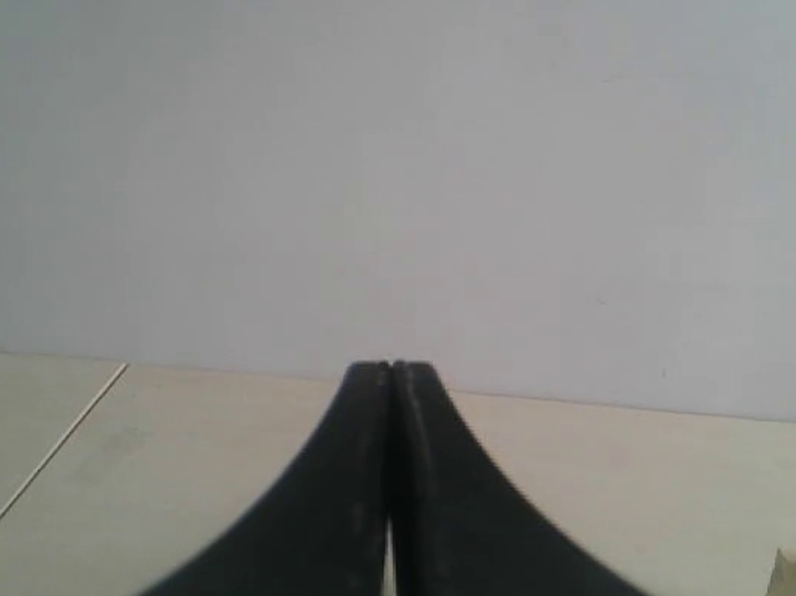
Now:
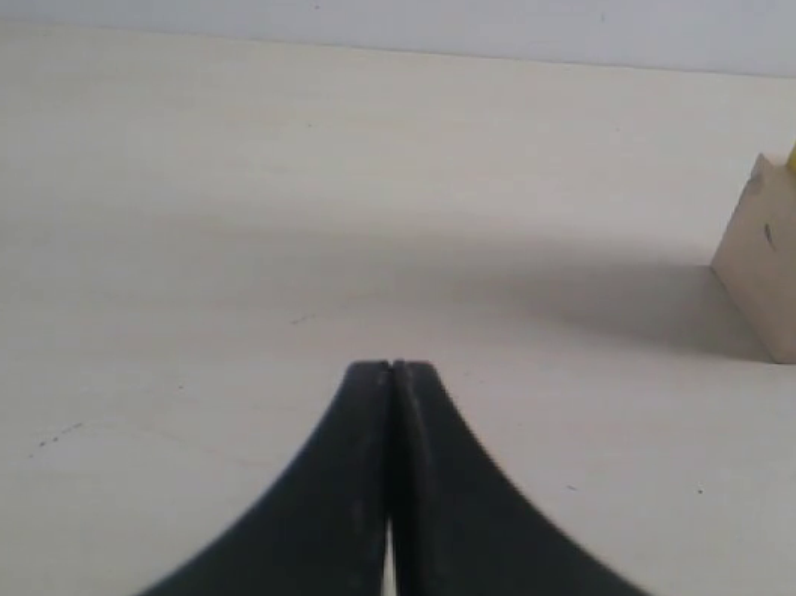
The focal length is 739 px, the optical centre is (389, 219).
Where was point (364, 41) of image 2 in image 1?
[466, 387]
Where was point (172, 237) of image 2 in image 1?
hidden
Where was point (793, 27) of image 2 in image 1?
out of view
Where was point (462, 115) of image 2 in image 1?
[547, 465]
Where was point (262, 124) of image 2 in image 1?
hidden
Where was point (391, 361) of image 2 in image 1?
on the gripper
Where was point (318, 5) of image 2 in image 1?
[429, 361]
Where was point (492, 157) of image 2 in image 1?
[572, 512]
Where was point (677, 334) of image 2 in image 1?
out of view
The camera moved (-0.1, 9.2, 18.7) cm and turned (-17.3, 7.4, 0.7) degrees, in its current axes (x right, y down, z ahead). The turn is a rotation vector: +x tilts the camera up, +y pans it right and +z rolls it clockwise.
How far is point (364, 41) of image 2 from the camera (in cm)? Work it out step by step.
Match in image 1: (466, 387)
Lens distortion: small
Without the rotation = (466, 387) rotated by (17.3, -7.4, -0.7) degrees = (370, 160)
Shift in y = 160 − 41 = 119 px
Pixels from centre = 160 − 219 = -59 px
Depth = (focal length × move down − pixels from centre × move ahead) ÷ shift = (739 × 9.2 − (-59) × 18.7) ÷ 119 = (6798.8 − (-1103.3)) ÷ 119 = 7902.1 ÷ 119 = 66.4 cm
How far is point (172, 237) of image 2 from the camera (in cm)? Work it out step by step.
Match in image 1: hidden, so can't triangulate
Depth ≈ 42.0 cm
